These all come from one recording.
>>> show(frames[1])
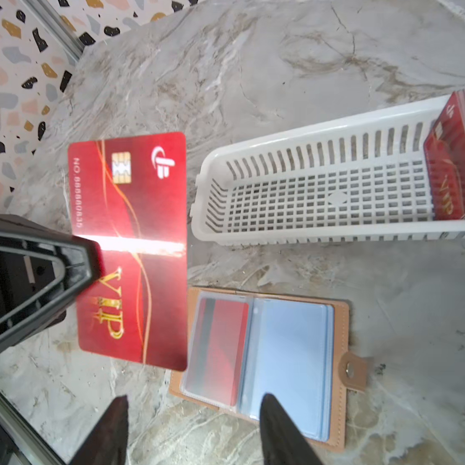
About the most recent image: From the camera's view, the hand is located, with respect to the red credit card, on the right.
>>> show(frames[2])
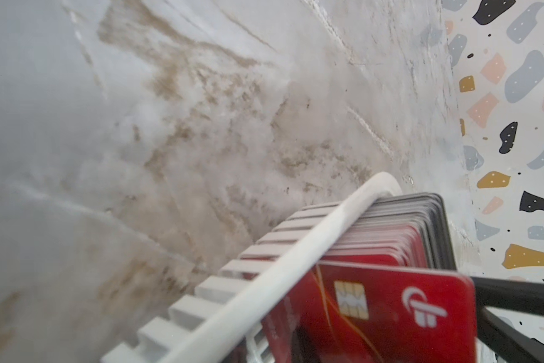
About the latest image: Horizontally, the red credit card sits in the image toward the right.
